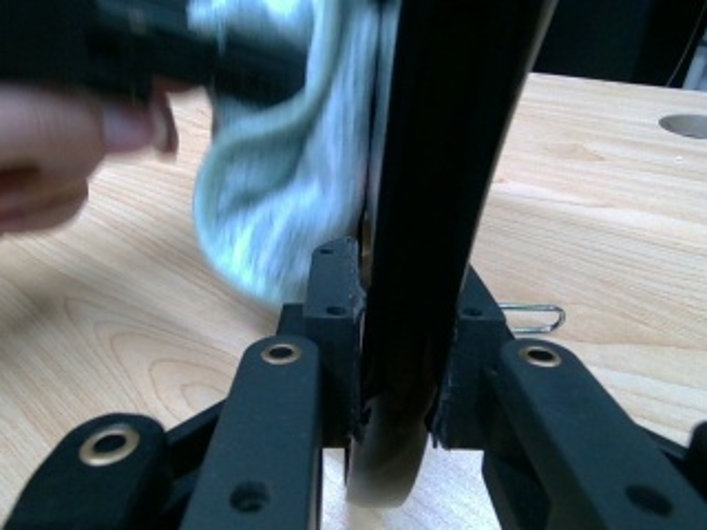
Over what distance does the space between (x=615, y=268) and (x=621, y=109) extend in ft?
0.747

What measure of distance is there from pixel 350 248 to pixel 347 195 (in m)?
0.054

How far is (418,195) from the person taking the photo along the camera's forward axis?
0.064 meters

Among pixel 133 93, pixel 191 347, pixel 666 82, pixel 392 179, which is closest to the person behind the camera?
pixel 392 179

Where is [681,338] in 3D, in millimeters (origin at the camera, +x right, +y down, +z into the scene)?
(133, 30, 196)

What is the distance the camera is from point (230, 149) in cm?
16.2

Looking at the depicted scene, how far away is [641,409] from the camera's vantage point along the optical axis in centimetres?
17.1

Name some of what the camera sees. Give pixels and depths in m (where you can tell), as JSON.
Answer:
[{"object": "dark vertical band", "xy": [434, 199]}, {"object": "cloth", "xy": [286, 188], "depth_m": 0.168}, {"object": "small bent wire clip", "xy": [531, 319]}]

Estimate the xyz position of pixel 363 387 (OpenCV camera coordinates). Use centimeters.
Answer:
(0.2, 2.1, 8.3)

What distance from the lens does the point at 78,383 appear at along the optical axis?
0.195 m

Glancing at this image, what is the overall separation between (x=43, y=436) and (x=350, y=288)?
156 millimetres

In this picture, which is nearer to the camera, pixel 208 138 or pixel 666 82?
pixel 208 138

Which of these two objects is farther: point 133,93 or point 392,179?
point 133,93

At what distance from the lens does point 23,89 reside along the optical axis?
0.466ft

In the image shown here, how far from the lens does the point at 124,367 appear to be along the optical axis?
0.200 meters

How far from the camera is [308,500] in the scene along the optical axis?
0.159 ft

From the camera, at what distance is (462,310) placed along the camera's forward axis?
80mm

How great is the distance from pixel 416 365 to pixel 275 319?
0.146m
